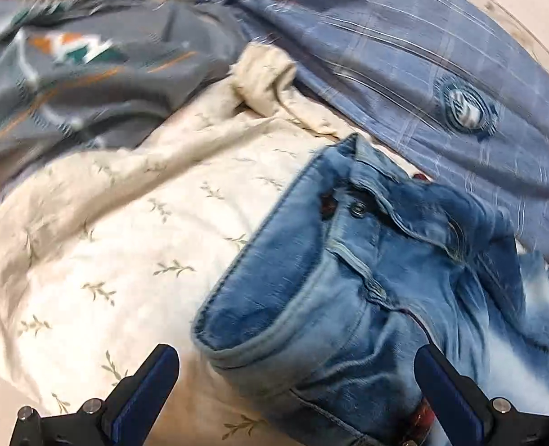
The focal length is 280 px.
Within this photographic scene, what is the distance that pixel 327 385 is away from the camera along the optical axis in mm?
115

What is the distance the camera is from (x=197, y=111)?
278 mm

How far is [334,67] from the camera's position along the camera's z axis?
41.6 centimetres

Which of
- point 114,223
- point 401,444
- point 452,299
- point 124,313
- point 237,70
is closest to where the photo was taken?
point 401,444

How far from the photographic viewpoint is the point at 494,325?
21.2 centimetres

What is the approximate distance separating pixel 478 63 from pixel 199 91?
0.531 metres

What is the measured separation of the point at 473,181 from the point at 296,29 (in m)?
0.428

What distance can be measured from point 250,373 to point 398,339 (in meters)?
0.085

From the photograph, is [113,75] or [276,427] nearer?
[276,427]

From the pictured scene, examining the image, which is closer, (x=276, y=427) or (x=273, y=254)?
(x=276, y=427)

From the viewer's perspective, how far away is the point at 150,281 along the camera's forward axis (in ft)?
0.500

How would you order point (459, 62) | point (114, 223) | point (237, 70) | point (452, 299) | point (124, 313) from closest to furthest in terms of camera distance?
point (124, 313) < point (114, 223) < point (452, 299) < point (237, 70) < point (459, 62)

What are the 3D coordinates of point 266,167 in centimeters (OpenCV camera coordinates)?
(-0.8, -5.7, 27.7)

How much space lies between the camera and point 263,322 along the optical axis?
133 millimetres

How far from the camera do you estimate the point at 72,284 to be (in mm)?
132

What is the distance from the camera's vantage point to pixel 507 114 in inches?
15.46

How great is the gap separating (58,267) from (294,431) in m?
0.171

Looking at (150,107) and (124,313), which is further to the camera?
(150,107)

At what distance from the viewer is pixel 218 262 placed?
0.585ft

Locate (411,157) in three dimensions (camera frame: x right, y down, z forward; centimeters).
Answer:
(23.5, -12.3, 43.5)

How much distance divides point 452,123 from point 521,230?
0.898 ft

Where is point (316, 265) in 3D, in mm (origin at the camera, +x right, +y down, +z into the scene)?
(24, 25, 158)

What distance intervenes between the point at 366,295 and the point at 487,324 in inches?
5.67
